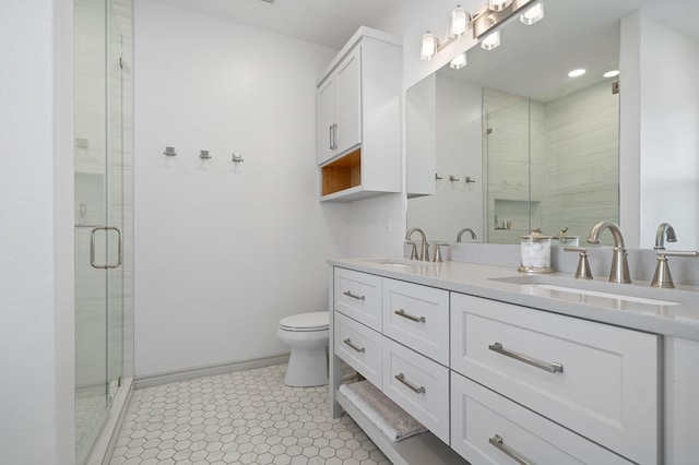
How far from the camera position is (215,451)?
5.04ft

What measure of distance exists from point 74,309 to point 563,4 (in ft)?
7.02

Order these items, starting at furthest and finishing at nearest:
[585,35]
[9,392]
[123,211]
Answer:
[123,211] → [585,35] → [9,392]

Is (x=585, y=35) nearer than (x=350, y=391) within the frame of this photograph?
Yes

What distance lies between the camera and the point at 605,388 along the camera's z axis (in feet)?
2.11

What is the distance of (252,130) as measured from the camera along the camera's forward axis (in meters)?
2.54

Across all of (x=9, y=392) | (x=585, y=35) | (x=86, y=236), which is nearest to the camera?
(x=9, y=392)

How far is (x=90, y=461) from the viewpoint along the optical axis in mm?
1383

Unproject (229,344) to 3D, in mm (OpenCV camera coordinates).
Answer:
(-876, 820, 2445)

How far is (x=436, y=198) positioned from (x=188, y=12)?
2.15m

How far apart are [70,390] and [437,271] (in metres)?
1.31

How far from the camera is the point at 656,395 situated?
0.57 metres

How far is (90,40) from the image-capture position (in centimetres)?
150

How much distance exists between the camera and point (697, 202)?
92cm

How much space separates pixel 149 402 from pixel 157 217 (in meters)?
1.15

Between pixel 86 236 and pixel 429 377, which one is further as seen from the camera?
pixel 86 236

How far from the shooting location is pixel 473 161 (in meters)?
1.72

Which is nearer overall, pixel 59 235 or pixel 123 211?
pixel 59 235

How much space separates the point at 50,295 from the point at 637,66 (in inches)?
73.3

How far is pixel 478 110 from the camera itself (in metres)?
1.68

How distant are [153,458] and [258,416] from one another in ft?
1.67

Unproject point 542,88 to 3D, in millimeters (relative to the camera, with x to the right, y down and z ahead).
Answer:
(788, -587, 1366)

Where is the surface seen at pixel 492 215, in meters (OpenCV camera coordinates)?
(0.69, -0.08, 1.61)
